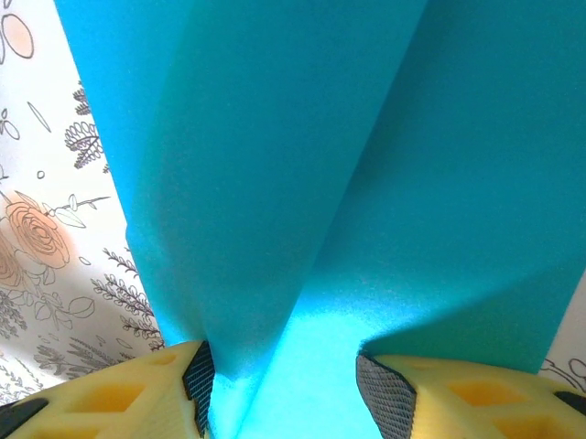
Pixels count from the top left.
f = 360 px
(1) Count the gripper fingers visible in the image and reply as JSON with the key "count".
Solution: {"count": 2}
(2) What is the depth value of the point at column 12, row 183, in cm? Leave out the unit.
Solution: 11.0
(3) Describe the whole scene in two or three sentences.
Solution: A folded or curled teal-blue sheet fills most of the view, lying over a white surface printed with line-drawn leaves and peach-coloured flowers. Two yellow gripper fingers with dark textured pads reach in from the bottom edge. Light and shadow fall across the sheet.
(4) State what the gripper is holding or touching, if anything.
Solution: The left finger appears to be touching the raised part of a blue sheet, but the jaws are open and not gripping it.
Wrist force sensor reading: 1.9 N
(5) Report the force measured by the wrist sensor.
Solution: 1.9 N
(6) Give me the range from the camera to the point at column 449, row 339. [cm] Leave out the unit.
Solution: 7.4
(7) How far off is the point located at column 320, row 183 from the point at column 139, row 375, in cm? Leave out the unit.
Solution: 5.3
